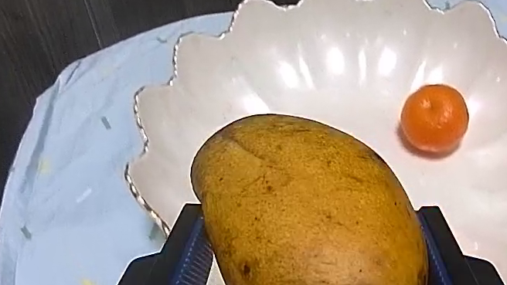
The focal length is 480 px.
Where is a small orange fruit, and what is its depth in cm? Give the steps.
Position in the image: (433, 111)
Edge pixels: (434, 84), (434, 154)
Size in pixels = 154 - 84 = 70 px
True size ≈ 4.7 cm
Depth = focal length * true size / size in pixels = 480 * 4.7 / 70 = 32.2 cm
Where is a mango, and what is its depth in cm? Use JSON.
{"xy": [314, 230], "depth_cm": 9.1}
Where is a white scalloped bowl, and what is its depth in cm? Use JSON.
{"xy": [339, 59], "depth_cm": 37.2}
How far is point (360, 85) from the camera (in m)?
0.37
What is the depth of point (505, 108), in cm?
32.3
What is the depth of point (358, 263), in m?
0.09
